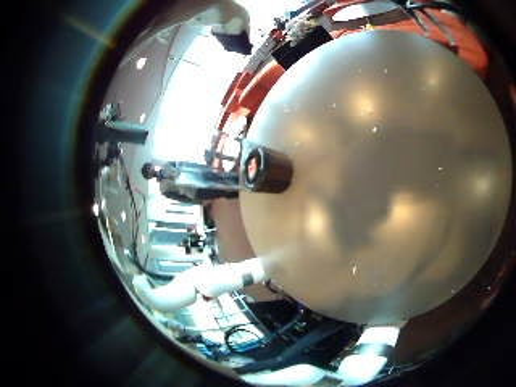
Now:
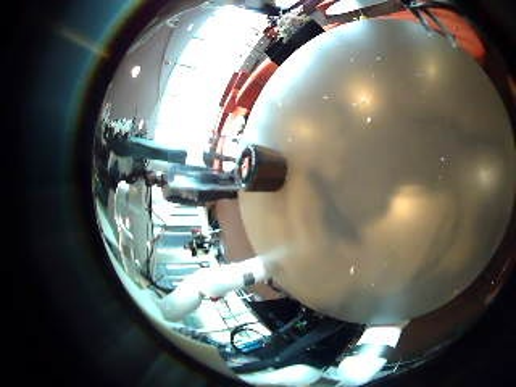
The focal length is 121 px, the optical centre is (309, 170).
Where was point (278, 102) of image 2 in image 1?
[285, 105]
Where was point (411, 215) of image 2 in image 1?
[410, 220]
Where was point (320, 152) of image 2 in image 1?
[325, 157]
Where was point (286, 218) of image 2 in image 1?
[288, 220]
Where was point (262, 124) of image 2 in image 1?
[269, 126]
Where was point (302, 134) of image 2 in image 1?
[309, 139]
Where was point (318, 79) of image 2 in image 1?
[325, 86]
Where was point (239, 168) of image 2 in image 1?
[245, 168]
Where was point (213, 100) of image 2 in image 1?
[216, 99]
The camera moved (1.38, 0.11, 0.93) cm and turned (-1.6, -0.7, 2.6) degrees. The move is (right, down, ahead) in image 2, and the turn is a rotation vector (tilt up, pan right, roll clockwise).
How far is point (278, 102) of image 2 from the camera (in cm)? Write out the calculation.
Same point in image 1: (285, 105)
Lens distortion: too large to triangulate
Depth by eye ~ 37.5 cm
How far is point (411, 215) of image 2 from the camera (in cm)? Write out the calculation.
Same point in image 1: (410, 220)
Lens distortion: too large to triangulate
Depth by eye ~ 13.2 cm
